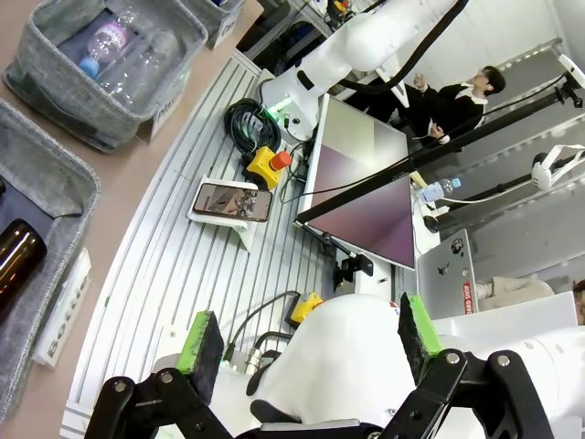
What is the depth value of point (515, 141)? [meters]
around 2.562 meters
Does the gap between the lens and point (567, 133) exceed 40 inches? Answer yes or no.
yes
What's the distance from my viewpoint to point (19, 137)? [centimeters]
around 27.4 centimeters
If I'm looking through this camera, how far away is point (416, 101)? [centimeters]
around 238.8 centimeters
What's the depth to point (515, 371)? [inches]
around 3.1 inches
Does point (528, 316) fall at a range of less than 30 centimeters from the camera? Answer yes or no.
no
